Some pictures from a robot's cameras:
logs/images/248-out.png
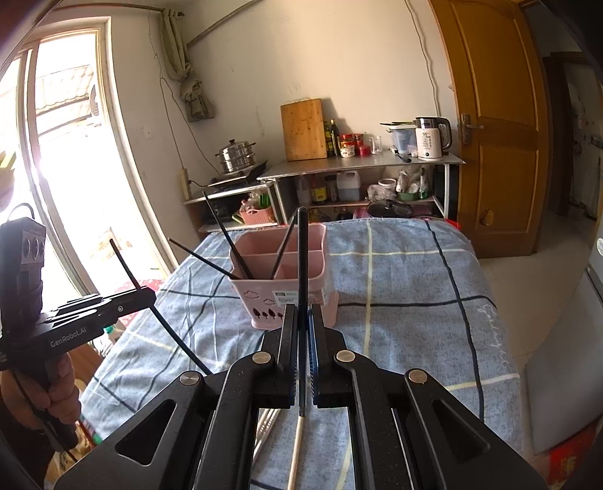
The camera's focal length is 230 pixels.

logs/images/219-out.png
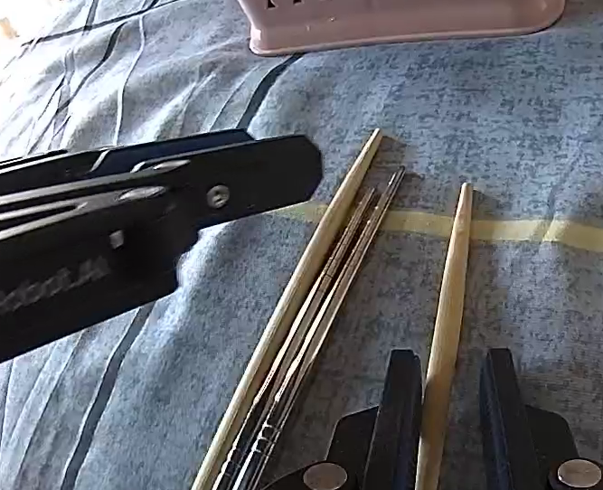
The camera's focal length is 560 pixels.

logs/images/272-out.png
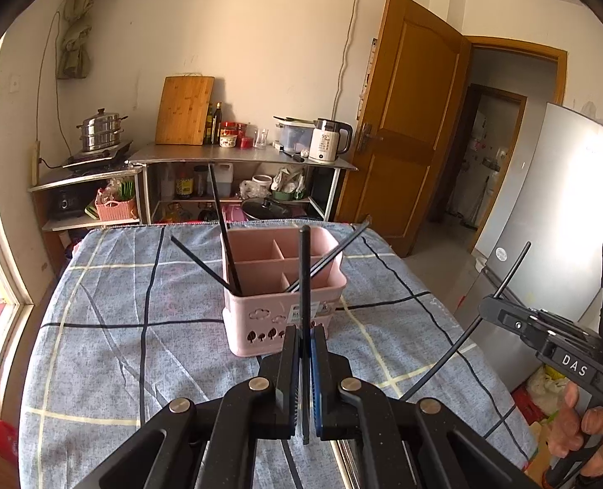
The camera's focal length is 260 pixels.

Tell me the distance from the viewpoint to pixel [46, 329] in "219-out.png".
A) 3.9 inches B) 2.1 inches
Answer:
A)
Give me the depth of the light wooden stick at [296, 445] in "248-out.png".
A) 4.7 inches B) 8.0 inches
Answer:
B)
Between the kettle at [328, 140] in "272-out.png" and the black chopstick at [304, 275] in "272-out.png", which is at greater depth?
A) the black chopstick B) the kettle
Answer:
B)
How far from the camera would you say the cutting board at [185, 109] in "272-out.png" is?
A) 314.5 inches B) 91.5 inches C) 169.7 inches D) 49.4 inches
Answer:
D)
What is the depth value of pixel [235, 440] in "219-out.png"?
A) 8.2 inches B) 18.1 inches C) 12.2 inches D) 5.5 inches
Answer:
D)
